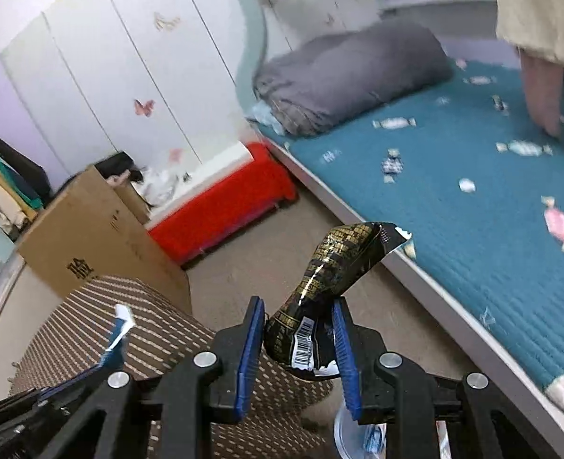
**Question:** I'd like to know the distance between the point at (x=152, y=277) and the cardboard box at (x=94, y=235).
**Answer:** 33.0 centimeters

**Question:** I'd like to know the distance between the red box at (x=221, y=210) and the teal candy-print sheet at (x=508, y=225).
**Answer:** 132.8 centimeters

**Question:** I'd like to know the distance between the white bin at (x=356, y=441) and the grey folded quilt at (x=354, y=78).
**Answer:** 126.6 centimeters

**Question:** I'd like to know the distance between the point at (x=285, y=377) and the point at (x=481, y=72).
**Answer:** 154.7 centimeters

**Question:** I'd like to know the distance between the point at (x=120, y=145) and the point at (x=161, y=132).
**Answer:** 27.3 centimeters

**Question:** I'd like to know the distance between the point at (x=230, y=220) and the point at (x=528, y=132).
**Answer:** 143.3 centimeters

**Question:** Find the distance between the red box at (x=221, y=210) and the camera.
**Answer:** 153.2 centimeters

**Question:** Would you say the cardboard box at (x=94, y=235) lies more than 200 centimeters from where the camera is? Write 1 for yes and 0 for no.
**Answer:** 0

